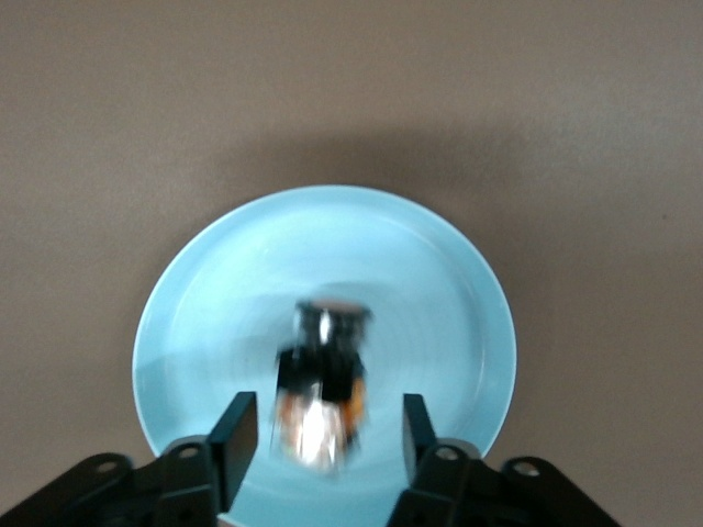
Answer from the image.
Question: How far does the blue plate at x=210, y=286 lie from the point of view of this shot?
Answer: 19.9 cm.

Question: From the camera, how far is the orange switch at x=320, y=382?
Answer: 19.8 cm.

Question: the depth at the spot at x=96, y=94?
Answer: 18.7 cm.

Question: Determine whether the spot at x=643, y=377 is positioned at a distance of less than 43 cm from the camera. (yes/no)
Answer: Yes.

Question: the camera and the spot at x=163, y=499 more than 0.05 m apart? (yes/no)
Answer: Yes.

